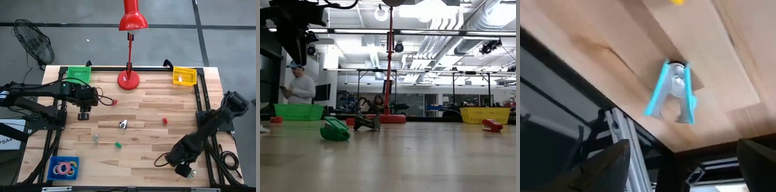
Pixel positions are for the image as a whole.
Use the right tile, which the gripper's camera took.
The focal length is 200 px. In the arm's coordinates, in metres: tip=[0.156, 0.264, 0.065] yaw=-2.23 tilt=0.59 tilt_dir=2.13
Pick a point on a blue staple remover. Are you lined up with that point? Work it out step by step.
Blue staple remover: at (673, 93)
Going straight down, the gripper lands at: (703, 63)
Gap right in the image ≈ -0.019 m
Gap up in the image ≈ -0.024 m
Image right, in the arm's axes = (cos(yaw), sin(yaw)) = (cos(-2.23), sin(-2.23)) = (-0.612, -0.790)
Image up, in the arm's axes = (-sin(yaw), cos(yaw)) = (0.790, -0.612)
Move = gap right * image right + gap up * image up = -0.019 * (-0.612, -0.790) + (-0.024) * (0.790, -0.612) = (-0.007, 0.030) m
Goal = tip + move = (0.156, 0.264) + (-0.007, 0.030) = (0.149, 0.294) m
Distance to move = sqrt((-0.007)^2 + 0.030^2) = 0.031 m
Lined up (within 0.02 m)? 0.031 >= 0.02, so no
